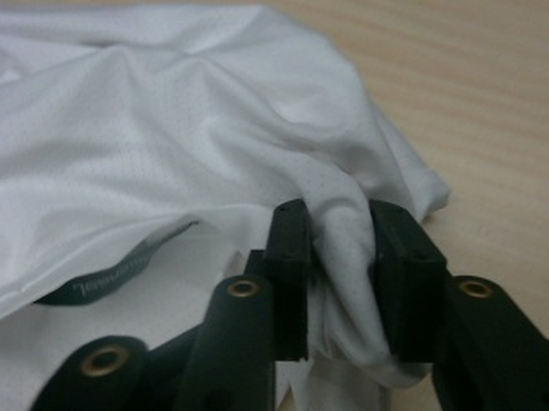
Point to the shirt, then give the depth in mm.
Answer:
(156,144), 137 mm

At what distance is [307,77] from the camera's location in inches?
5.33

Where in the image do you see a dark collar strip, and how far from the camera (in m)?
(112, 274), 0.121 m

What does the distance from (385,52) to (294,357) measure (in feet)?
0.460

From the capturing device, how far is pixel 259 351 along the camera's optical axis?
5.6 centimetres

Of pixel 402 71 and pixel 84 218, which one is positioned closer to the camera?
pixel 84 218

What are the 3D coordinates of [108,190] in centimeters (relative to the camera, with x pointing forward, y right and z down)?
(13.2, -5.6, -0.5)

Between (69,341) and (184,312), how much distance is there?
0.113 ft

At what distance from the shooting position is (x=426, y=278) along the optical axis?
0.072m

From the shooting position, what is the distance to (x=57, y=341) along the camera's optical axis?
0.116 m

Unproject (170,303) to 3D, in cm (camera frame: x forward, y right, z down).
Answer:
(11.9, -3.2, 3.1)

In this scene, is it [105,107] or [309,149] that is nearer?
[309,149]

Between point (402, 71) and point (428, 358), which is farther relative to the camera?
point (402, 71)

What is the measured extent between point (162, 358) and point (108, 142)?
0.099 meters

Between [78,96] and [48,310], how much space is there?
0.259 ft

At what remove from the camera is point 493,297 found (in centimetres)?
6.6

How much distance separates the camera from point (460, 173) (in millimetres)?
140

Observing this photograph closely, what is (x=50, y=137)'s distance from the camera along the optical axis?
141mm

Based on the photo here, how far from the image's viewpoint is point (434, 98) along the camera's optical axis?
0.501 ft
